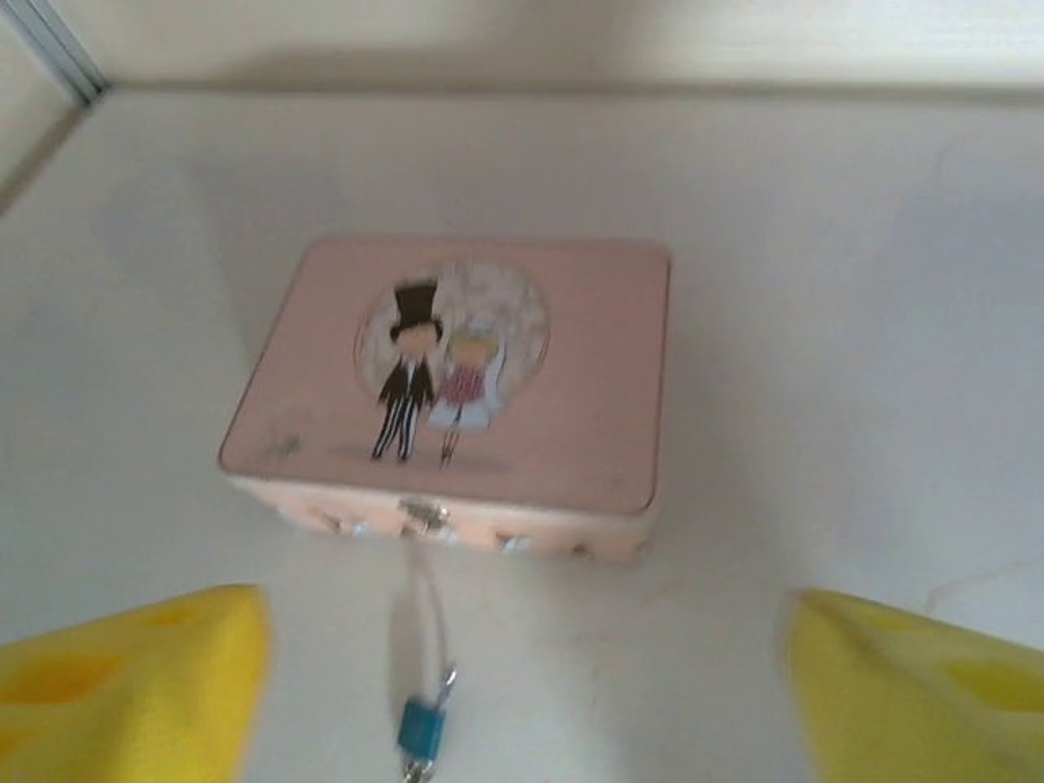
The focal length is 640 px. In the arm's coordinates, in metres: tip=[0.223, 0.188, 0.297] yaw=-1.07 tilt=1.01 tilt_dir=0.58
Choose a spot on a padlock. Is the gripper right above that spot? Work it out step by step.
Padlock: at (420, 726)
Where the gripper would land: (594, 733)
Gap right in the image ~ -0.092 m
Gap up in the image ~ 0.003 m
Image right, in the arm's axes = (cos(yaw), sin(yaw)) = (cos(-1.07), sin(-1.07)) = (0.480, -0.877)
Image up, in the arm's axes = (-sin(yaw), cos(yaw)) = (0.877, 0.480)
Move = gap right * image right + gap up * image up = -0.092 * (0.480, -0.877) + 0.003 * (0.877, 0.480) = (-0.042, 0.082) m
New position = tip + move = (0.223, 0.188) + (-0.042, 0.082) = (0.181, 0.270) m
Length of the move = sqrt((-0.042)**2 + 0.082**2) = 0.092 m
Lined up (within 0.02 m)? 0.092 >= 0.02, so no
